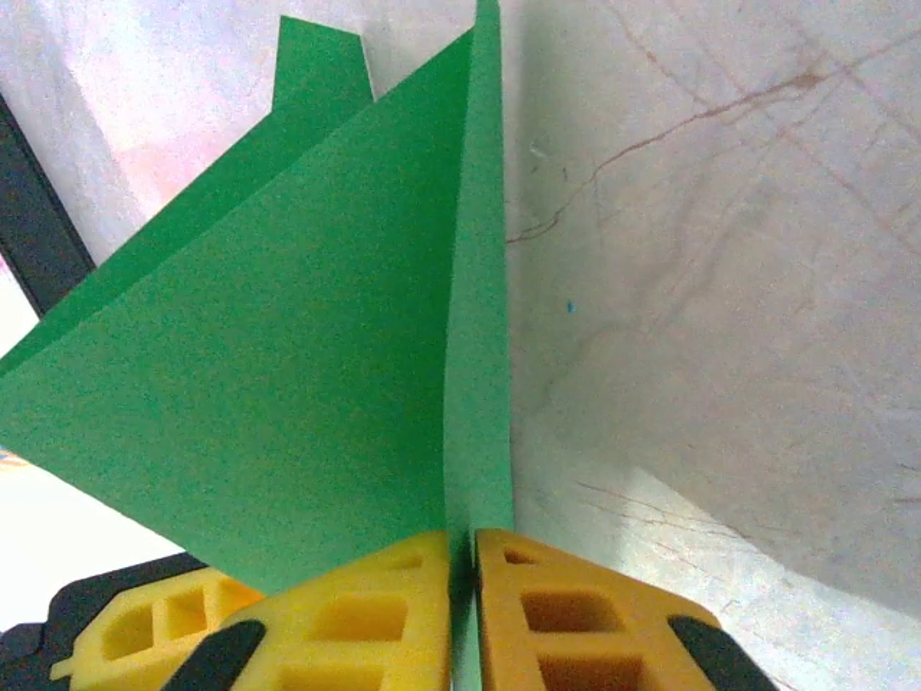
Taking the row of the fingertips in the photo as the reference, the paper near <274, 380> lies above it.
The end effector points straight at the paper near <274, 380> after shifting 3.2 centimetres left and 2.5 centimetres up.
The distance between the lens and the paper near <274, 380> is 9.6 centimetres.
